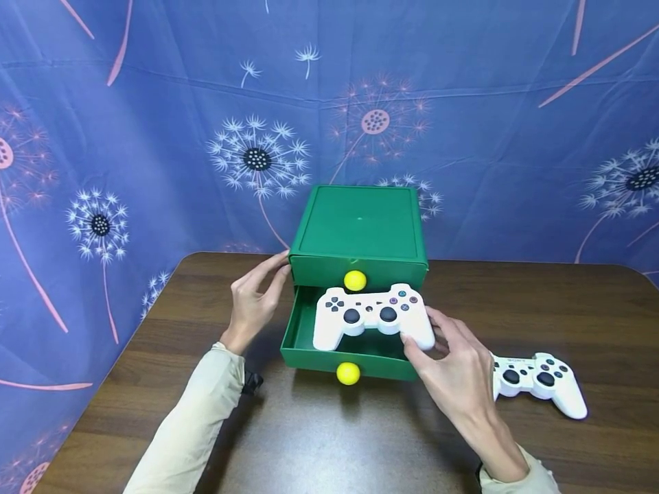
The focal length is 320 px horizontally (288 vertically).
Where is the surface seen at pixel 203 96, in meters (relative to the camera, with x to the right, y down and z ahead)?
(-0.192, -0.252, 0.474)

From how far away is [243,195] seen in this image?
2.034 feet

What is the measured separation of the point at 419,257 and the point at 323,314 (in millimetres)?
152

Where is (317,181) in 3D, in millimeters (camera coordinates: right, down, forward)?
(-22, -133, 579)

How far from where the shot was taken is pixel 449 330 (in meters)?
0.362

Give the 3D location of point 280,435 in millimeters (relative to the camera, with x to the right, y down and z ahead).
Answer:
(-71, 301, 457)

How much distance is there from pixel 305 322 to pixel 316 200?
0.224 metres

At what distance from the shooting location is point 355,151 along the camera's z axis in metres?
0.531

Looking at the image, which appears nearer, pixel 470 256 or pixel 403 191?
pixel 403 191

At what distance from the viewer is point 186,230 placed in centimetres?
71.2

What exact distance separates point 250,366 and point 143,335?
0.230 m

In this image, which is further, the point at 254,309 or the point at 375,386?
the point at 375,386

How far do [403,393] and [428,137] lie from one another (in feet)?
1.457

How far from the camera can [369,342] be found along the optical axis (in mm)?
488

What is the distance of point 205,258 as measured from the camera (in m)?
0.754

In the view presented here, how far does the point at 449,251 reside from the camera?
716 millimetres

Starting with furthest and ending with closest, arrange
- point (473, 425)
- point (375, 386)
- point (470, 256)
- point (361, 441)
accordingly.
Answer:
point (470, 256) > point (375, 386) > point (361, 441) > point (473, 425)

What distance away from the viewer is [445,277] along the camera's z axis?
713 millimetres

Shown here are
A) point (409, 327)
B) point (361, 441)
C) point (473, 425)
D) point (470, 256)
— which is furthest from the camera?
point (470, 256)

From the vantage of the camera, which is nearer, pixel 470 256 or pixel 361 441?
pixel 361 441

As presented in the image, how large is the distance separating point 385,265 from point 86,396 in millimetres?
516

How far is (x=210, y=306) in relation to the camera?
0.641 meters

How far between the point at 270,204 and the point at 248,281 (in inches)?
10.32
